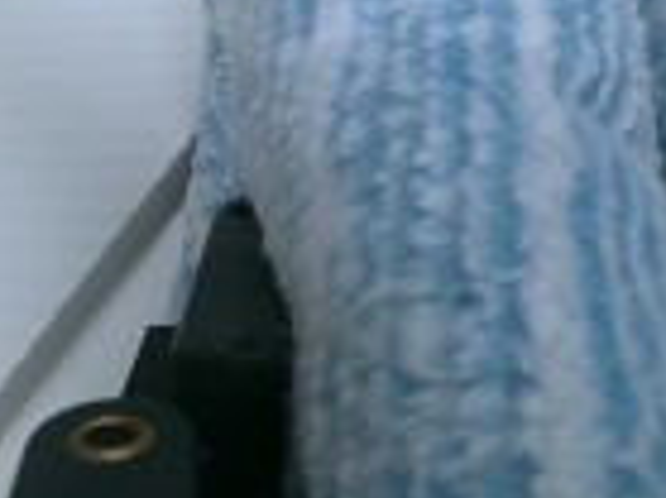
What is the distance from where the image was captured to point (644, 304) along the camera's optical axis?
7.0 cm

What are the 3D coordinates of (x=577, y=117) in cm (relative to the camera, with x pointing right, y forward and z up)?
(1.9, 7.9, 1.0)

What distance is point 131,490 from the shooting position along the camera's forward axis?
6.5cm

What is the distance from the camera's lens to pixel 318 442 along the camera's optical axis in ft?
0.23

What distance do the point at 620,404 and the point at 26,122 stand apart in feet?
0.36

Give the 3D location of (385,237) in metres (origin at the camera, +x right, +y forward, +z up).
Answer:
(0.004, 0.073, 0.001)

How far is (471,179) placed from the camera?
0.07 metres

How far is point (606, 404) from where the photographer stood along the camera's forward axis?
0.206 ft

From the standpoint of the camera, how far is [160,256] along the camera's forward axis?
14.1 cm

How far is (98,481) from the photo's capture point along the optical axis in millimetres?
66

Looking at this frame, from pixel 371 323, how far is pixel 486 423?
0.01m

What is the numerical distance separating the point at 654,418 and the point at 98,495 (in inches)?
1.34

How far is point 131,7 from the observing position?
0.16 m

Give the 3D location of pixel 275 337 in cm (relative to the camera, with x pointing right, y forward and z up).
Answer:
(-0.4, 7.5, -0.6)

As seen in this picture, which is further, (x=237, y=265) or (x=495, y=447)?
(x=237, y=265)

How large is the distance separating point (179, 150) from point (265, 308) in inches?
2.94

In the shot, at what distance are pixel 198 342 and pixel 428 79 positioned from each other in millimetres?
27

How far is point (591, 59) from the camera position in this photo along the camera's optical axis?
84mm
